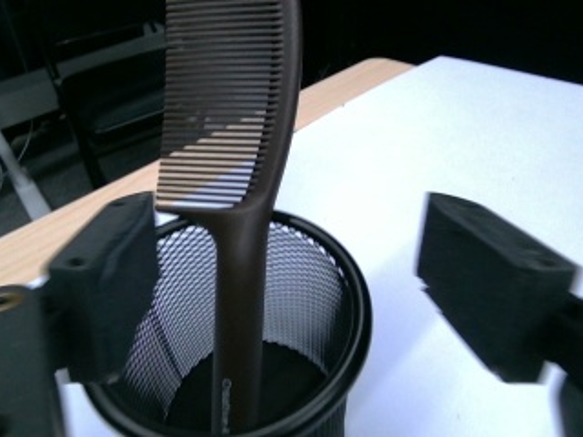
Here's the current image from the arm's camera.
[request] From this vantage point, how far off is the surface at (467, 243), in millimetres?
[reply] 81
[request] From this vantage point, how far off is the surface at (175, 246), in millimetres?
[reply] 151
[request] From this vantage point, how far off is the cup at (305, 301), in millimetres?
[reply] 172
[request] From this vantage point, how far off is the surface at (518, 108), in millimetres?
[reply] 411
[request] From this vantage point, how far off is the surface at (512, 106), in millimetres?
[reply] 413
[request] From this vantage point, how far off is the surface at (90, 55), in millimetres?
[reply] 1287
